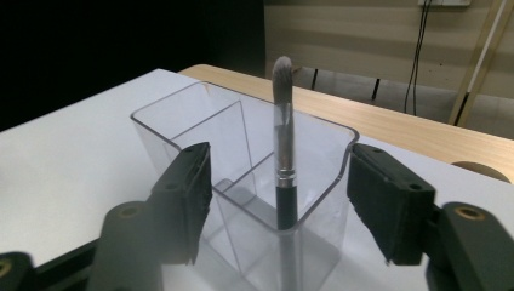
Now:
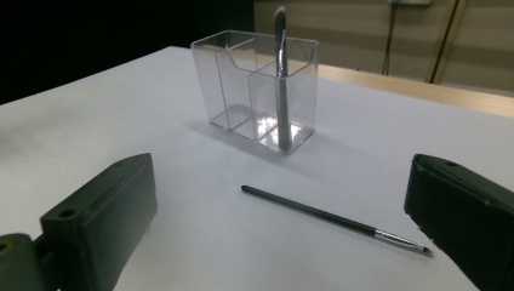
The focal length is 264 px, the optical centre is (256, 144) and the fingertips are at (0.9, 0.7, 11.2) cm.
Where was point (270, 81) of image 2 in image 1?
[267, 237]
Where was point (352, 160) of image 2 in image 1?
out of view
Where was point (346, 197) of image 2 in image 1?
out of view
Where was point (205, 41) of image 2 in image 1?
[157, 107]
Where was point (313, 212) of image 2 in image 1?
out of view
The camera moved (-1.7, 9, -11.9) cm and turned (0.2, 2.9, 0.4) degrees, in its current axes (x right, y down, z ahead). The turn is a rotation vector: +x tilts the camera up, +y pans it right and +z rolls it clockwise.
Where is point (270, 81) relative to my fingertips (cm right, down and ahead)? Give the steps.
Match in image 1: (267, 237)
Lens distortion: small
Corrected for the turn = (267, 237) rotated by (-0.2, -2.9, -0.4) degrees = (254, 238)
Disparity in y = 238 - 81 = 157 px
Pixels from centre = 238 - 144 = 94 px
Depth = (focal length × move down - pixels from centre × move ahead) / disparity = (264 × 9 - 94 × (-11.9)) / 157 = (2376 - (-1118.6)) / 157 = 3494.6 / 157 = 22.3 cm
Right of the camera = (x - centre x) × depth / focal length = (270 - 256) × 22.3 / 264 = 1.2 cm
Down from the camera = (y - centre y) × depth / focal length = (81 - 144) × 22.3 / 264 = -5.3 cm
Offset = (right, down, depth) - fingertips = (1.2, -5.3, 22.3) - (0.9, 0.7, 11.2) = (0.3, -6.0, 11.1) cm
Would the fingertips close on that exact spot? no
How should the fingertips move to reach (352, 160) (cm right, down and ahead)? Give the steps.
Match in image 1: out of view, so can't triangulate
Depth by eye ≈ 25.7 cm
Right of the camera = (x - centre x) × depth / focal length = (352 - 256) × 25.7 / 264 = 9.3 cm
Down from the camera = (y - centre y) × depth / focal length = (160 - 144) × 25.7 / 264 = 1.6 cm
Offset = (right, down, depth) - fingertips = (9.3, 1.6, 25.7) - (0.9, 0.7, 11.2) = (8.4, 0.9, 14.5) cm
Would the fingertips close on that exact spot? no
